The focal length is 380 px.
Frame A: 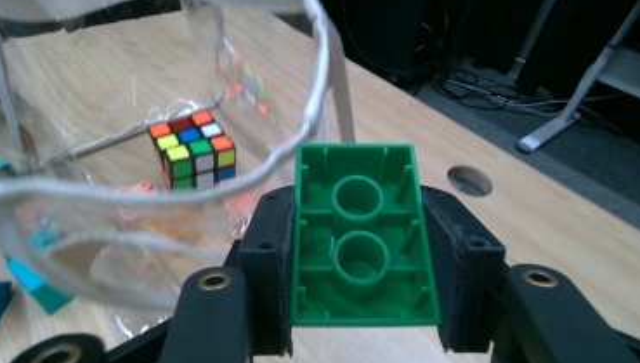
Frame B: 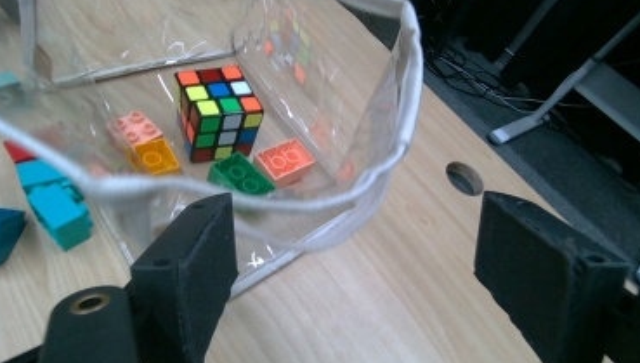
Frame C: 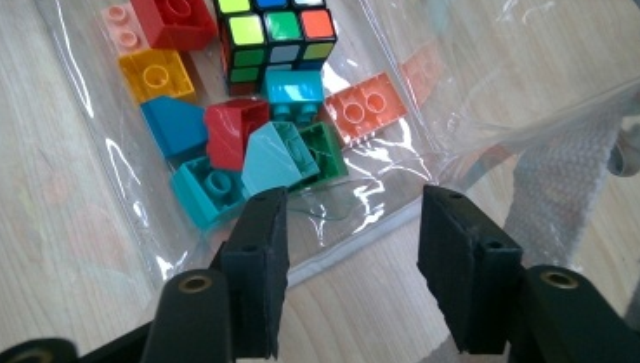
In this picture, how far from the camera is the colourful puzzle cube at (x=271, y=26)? Looks like 18.6 cm.
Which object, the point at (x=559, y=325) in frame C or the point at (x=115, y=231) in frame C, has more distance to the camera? The point at (x=115, y=231) in frame C, by depth.
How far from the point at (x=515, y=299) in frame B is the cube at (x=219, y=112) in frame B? It comes to 26.0 cm.
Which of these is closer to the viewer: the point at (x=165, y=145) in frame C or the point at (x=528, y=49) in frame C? the point at (x=165, y=145) in frame C
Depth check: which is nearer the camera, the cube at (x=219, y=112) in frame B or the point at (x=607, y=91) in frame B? The cube at (x=219, y=112) in frame B.
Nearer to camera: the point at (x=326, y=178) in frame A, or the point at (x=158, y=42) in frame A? It looks like the point at (x=326, y=178) in frame A is nearer.
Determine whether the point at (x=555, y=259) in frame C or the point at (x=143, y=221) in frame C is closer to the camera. The point at (x=555, y=259) in frame C is closest.
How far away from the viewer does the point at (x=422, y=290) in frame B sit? The point at (x=422, y=290) in frame B sits about 32.7 cm away.
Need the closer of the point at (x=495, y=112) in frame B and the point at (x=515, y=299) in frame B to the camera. The point at (x=515, y=299) in frame B is the nearer one.
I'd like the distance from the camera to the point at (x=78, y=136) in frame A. About 38.9 cm.
